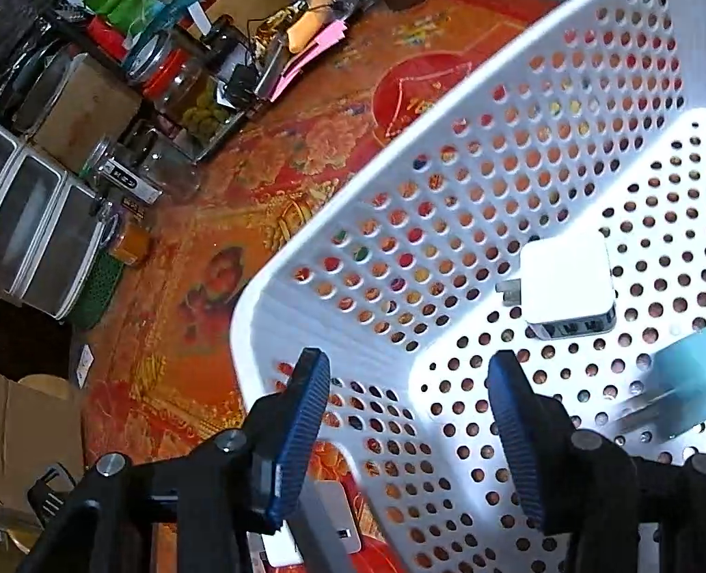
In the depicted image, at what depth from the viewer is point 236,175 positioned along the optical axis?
0.519 metres

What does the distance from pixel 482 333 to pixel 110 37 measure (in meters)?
1.190

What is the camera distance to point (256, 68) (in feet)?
1.713

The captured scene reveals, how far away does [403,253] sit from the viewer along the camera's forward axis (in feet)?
0.656

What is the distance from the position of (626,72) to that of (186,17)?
1.029 meters

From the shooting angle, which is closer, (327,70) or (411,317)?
(411,317)

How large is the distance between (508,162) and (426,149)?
2.01 inches

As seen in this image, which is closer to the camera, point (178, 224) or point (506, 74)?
point (506, 74)

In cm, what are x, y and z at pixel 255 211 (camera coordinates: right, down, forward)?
(-10.8, -8.1, 45.0)

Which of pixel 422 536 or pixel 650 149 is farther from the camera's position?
pixel 650 149

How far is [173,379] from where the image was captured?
428mm

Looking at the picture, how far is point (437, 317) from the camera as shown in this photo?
0.236 meters

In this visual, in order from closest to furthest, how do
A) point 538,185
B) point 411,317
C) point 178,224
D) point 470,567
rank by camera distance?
1. point 470,567
2. point 538,185
3. point 411,317
4. point 178,224

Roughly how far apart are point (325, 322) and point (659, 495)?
0.164 metres

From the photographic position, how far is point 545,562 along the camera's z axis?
161 millimetres

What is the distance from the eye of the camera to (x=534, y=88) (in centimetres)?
16.0

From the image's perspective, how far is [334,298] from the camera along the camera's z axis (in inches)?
7.88

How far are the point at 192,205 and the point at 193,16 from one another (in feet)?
2.004

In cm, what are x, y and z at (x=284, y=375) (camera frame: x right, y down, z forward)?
(-2.8, 3.7, 16.9)

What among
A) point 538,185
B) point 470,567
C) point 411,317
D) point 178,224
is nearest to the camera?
point 470,567

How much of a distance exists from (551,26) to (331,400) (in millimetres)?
193

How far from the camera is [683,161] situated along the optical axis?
186 mm

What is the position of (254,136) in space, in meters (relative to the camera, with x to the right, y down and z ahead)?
(-0.137, -0.200, 0.535)
